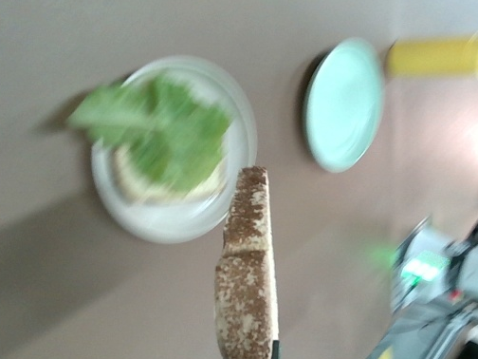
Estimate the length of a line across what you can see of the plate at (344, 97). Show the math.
Physical span ≈ 20.7 cm
Edge pixels: (343, 41), (343, 170)
Span in the image = 170 - 41 = 129 px
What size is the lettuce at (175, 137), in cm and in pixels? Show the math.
Physical span ≈ 15.2 cm
Edge pixels: (102, 86), (216, 166)
Span in the image = sqrt((216 - 102)^2 + (166 - 86)^2) = 139 px
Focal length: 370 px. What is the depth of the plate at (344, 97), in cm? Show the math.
Depth = focal length * physical span / span in the image = 370 * 20.7 / 129 = 59.4 cm
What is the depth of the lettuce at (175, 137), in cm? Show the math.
Depth = focal length * physical span / span in the image = 370 * 15.2 / 139 = 40.5 cm
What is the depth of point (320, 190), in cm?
66.1
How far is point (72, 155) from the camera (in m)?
0.36
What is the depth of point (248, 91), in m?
0.49
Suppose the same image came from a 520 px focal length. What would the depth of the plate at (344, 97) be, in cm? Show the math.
Depth = focal length * physical span / span in the image = 520 * 20.7 / 129 = 83.4 cm
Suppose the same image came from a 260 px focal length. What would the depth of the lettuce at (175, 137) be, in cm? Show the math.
Depth = focal length * physical span / span in the image = 260 * 15.2 / 139 = 28.4 cm
